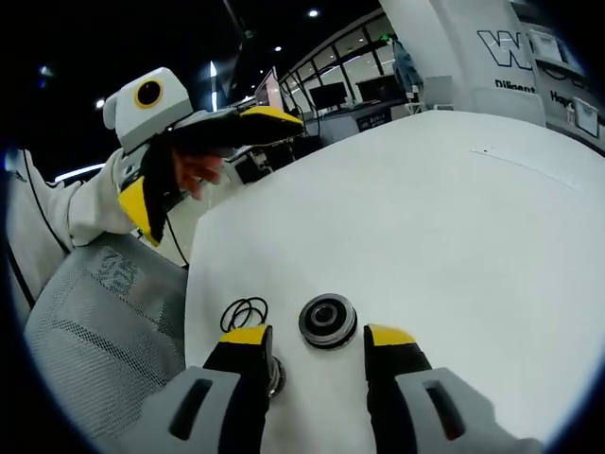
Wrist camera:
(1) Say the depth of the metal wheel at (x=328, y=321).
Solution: 127 mm.
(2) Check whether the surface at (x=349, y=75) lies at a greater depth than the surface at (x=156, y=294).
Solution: Yes.
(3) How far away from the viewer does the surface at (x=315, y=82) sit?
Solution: 3953 mm.
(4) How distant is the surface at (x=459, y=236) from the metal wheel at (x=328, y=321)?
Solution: 148 mm.
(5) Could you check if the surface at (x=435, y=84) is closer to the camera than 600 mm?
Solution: No.
